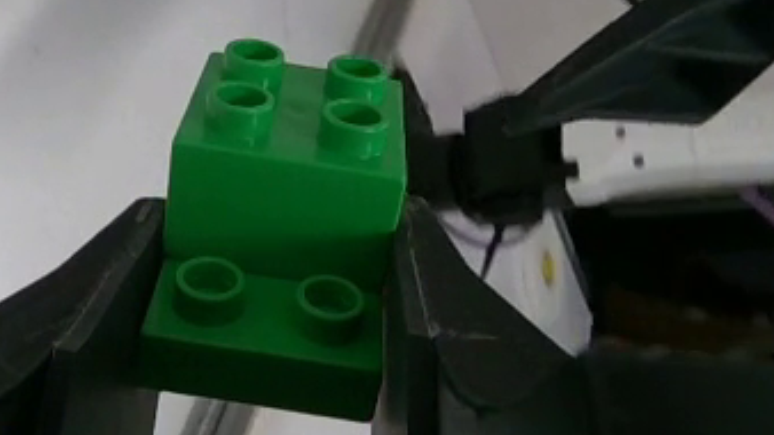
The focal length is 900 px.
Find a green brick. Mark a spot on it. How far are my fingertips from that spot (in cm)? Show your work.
Where the fingertips would meet: at (245, 223), depth ≈ 14.9 cm
Green brick: at (232, 337), depth ≈ 11.6 cm
Ahead = object depth - fingertip depth = 11.6 - 14.9 = -3.3 cm
Right of the fingertips ≈ 0.0 cm
Down from the fingertips ≈ 1.1 cm
Straight-line distance = √(ahead² + right² + down²) = √((-3.3)² + 0.0² + 1.1²) = 3.5 cm
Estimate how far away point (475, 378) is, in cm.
7.5
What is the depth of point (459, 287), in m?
0.10
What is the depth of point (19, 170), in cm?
39.4
